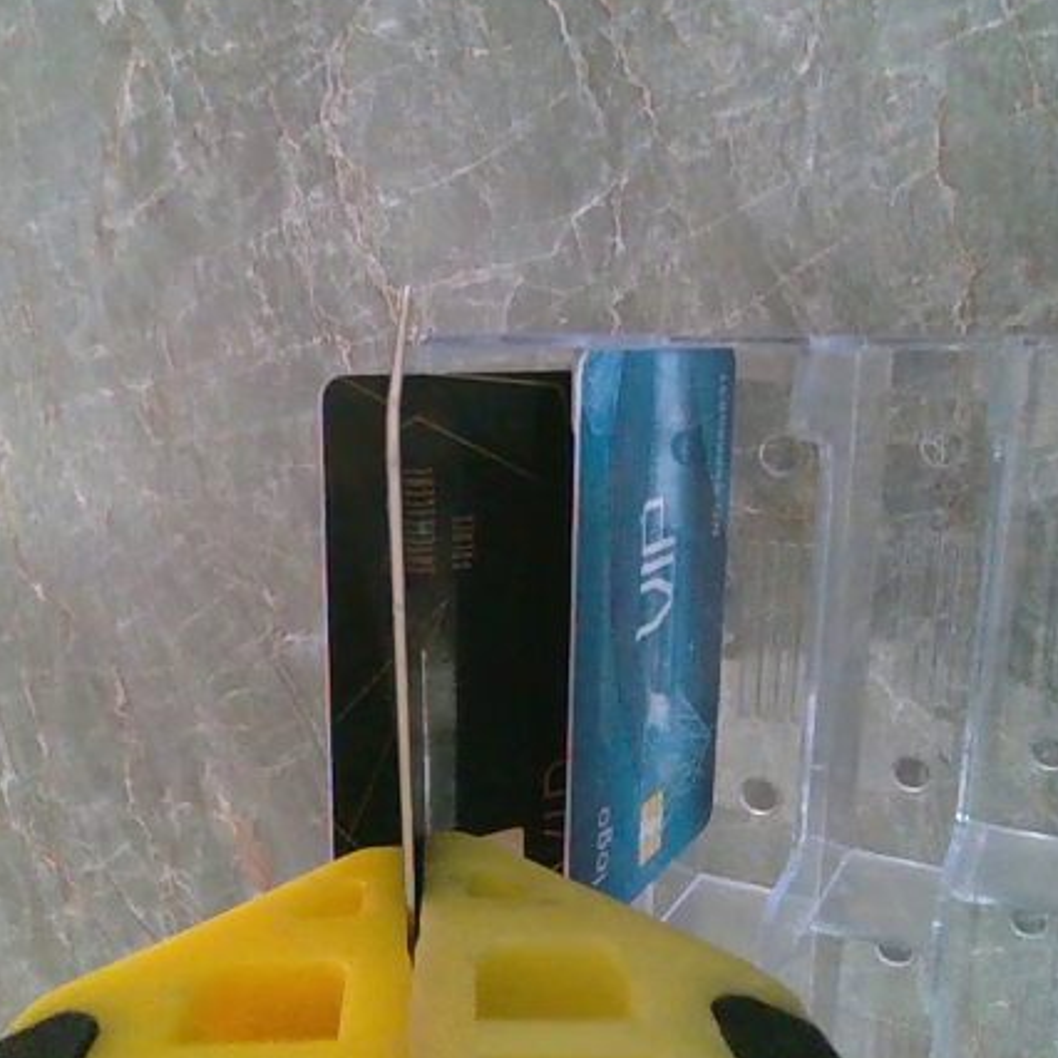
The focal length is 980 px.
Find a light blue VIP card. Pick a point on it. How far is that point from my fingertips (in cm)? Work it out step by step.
Where the fingertips would meet: pixel (432, 888), depth ~ 9.4 cm
Light blue VIP card: pixel (656, 406), depth ~ 14.3 cm
Ahead = object depth - fingertip depth = 14.3 - 9.4 = 4.9 cm
Right of the fingertips ~ 3.3 cm
Down from the fingertips ~ -5.2 cm
Straight-line distance = sqrt(ahead**2 + right**2 + down**2) = sqrt(4.9**2 + 3.3**2 + (-5.2)**2) = 7.9 cm
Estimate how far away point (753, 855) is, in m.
0.222
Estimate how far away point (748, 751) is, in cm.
21.9
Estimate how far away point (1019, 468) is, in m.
0.187
